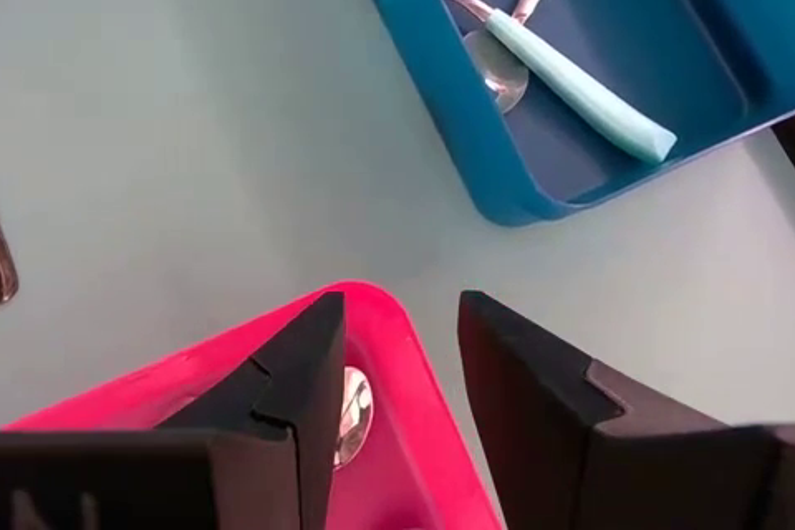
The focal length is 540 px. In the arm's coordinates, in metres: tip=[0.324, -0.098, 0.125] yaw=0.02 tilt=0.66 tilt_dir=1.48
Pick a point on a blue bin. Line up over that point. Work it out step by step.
Blue bin: at (724, 25)
Going straight down, the gripper lands at: (360, 367)
Error right in the image ≈ 0.196 m
Error up in the image ≈ 0.182 m
Image right, in the arm's axes = (cos(yaw), sin(yaw)) = (cos(0.02), sin(0.02)) = (1.000, 0.020)
Image up, in the arm's axes = (-sin(yaw), cos(yaw)) = (-0.020, 1.000)
Move = error right * image right + error up * image up = 0.196 * (1.000, 0.020) + 0.182 * (-0.020, 1.000) = (0.192, 0.186) m
Target = tip + move = (0.324, -0.098) + (0.192, 0.186) = (0.516, 0.088) m
Length of the move = sqrt(0.192^2 + 0.186^2) = 0.267 m
Lined up already (within 0.02 m)? 0.267 >= 0.02, so no
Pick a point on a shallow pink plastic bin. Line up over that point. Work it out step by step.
Shallow pink plastic bin: at (408, 486)
Going straight down, the gripper lands at: (360, 367)
Error right in the image ≈ 0.020 m
Error up in the image ≈ -0.046 m
Image right, in the arm's axes = (cos(yaw), sin(yaw)) = (cos(0.02), sin(0.02)) = (1.000, 0.020)
Image up, in the arm's axes = (-sin(yaw), cos(yaw)) = (-0.020, 1.000)
Move = error right * image right + error up * image up = 0.020 * (1.000, 0.020) + (-0.046) * (-0.020, 1.000) = (0.021, -0.046) m
Target = tip + move = (0.324, -0.098) + (0.021, -0.046) = (0.345, -0.144) m
Length of the move = sqrt(0.021^2 + (-0.046)^2) = 0.051 m
Lined up already (within 0.02 m)? 0.051 >= 0.02, so no
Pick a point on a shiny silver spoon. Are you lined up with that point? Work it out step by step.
Shiny silver spoon: at (504, 73)
Going straight down, the gripper lands at: (360, 367)
Error right in the image ≈ 0.070 m
Error up in the image ≈ 0.143 m
Image right, in the arm's axes = (cos(yaw), sin(yaw)) = (cos(0.02), sin(0.02)) = (1.000, 0.020)
Image up, in the arm's axes = (-sin(yaw), cos(yaw)) = (-0.020, 1.000)
Move = error right * image right + error up * image up = 0.070 * (1.000, 0.020) + 0.143 * (-0.020, 1.000) = (0.067, 0.144) m
Target = tip + move = (0.324, -0.098) + (0.067, 0.144) = (0.391, 0.046) m
Length of the move = sqrt(0.067^2 + 0.144^2) = 0.159 m
Lined up (within 0.02 m)? 0.159 >= 0.02, so no
